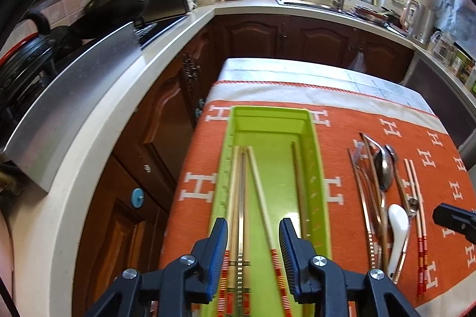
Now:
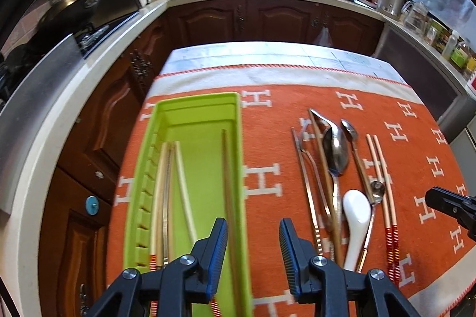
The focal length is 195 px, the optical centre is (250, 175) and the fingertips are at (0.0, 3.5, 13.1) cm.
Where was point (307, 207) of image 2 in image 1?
[362, 215]
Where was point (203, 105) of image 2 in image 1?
[276, 117]
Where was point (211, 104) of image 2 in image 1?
[284, 117]
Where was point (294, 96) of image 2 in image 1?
[347, 119]
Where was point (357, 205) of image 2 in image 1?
[399, 217]
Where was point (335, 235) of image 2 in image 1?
[384, 240]
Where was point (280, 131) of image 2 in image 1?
[338, 149]
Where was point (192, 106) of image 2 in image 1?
[265, 116]
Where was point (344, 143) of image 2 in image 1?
[389, 165]
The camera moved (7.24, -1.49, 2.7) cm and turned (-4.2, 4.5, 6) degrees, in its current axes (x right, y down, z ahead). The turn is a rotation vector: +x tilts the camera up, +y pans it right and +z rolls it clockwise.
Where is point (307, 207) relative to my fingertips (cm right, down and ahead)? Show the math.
In image 1: (362, 215)
Lens distortion: too large to triangulate
Depth ≈ 21.8 cm
Right of the camera ≈ 6.7 cm
Down from the camera ≈ 3.7 cm
From the fingertips = (right, down, depth) - fingertips = (6.7, 3.7, 21.8) - (0.0, 3.5, 13.1) = (6.7, 0.2, 8.7) cm
Would the fingertips close on that exact spot? no
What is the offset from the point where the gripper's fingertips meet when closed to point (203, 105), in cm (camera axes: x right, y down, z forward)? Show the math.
In image 1: (276, 117)
Lens distortion: too large to triangulate
Depth ≈ 25.1 cm
Right of the camera ≈ -6.5 cm
Down from the camera ≈ -9.7 cm
From the fingertips = (right, down, depth) - fingertips = (-6.5, -9.7, 25.1) - (0.0, 3.5, 13.1) = (-6.5, -13.2, 12.0) cm
Would the fingertips close on that exact spot? no
